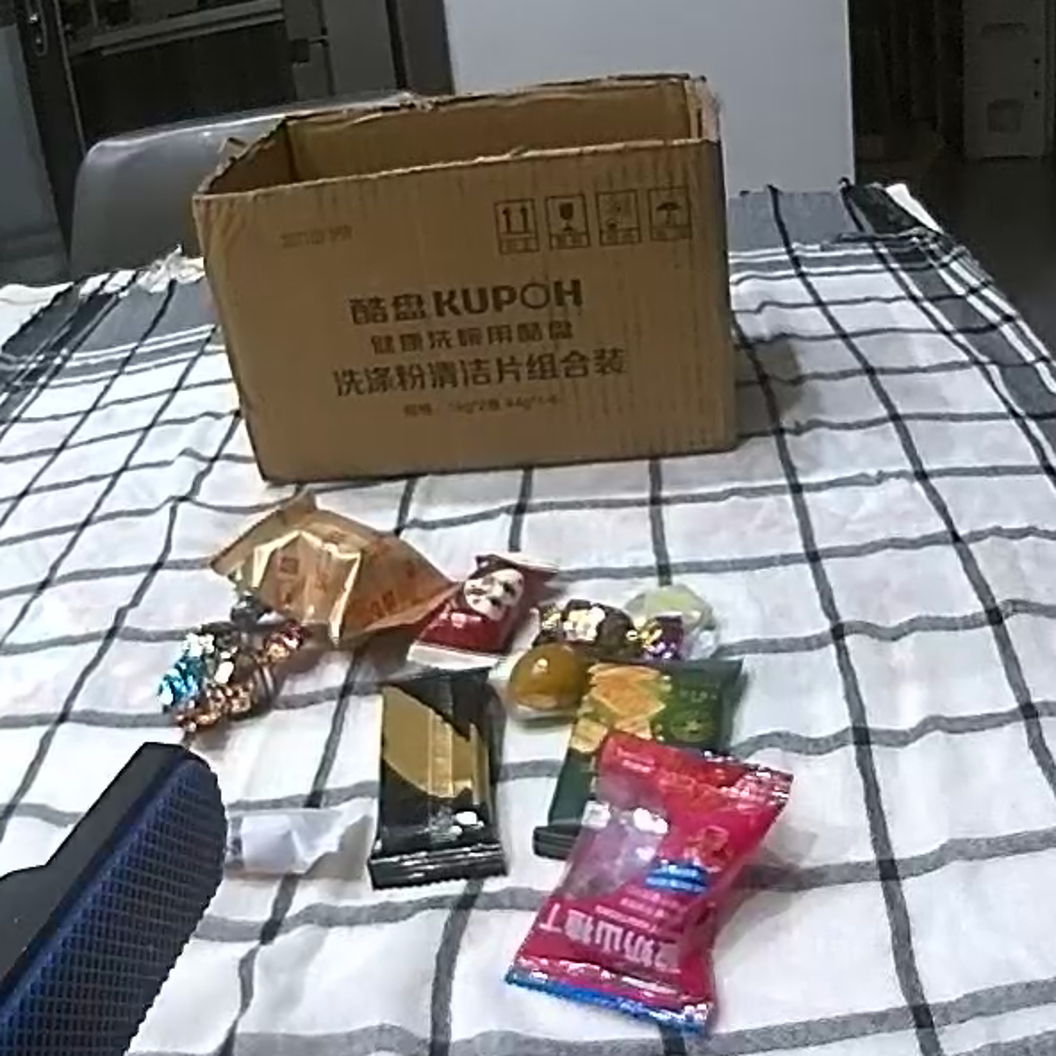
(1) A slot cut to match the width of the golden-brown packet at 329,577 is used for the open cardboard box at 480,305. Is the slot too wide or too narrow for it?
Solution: Too narrow
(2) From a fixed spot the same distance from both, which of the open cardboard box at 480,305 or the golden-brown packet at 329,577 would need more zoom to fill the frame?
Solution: The golden-brown packet
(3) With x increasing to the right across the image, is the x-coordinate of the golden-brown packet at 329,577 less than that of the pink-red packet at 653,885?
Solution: Yes
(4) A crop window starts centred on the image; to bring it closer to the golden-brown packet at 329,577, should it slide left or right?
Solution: Left
